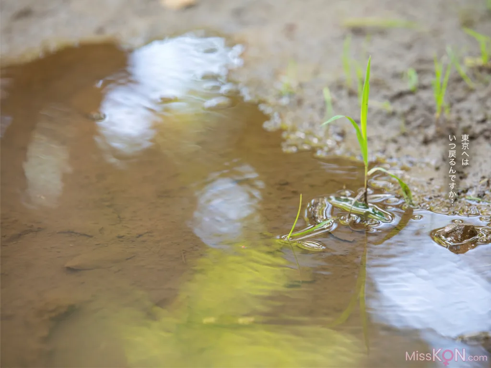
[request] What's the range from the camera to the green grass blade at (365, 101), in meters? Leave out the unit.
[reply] 0.404
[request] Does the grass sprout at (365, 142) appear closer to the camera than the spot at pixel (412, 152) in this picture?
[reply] yes
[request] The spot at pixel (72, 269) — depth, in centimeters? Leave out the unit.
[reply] 38.3
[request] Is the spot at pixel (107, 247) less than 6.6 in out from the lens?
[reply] no
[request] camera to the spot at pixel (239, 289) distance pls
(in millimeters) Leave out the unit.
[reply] 373
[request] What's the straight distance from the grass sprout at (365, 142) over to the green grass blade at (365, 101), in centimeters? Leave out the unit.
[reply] 2.7
